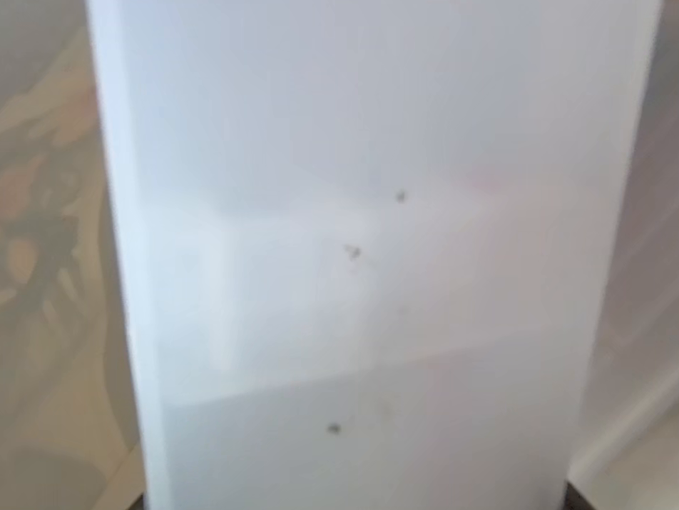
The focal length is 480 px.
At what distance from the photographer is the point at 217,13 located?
49 mm

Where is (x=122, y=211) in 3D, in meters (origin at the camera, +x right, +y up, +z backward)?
(-0.023, 0.004, -0.052)

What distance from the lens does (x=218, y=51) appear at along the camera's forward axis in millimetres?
50

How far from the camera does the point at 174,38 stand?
0.049 meters

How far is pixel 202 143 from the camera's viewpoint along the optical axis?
0.052 m

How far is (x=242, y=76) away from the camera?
5.1 centimetres

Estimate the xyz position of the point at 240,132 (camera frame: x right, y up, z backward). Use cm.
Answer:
(-1.1, 1.2, -5.2)

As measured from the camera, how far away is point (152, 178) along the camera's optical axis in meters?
0.052

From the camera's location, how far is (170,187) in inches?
2.05

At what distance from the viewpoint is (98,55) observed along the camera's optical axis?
48mm

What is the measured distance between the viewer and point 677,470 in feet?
0.627

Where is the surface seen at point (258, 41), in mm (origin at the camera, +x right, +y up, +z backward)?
(-8, 21, -50)
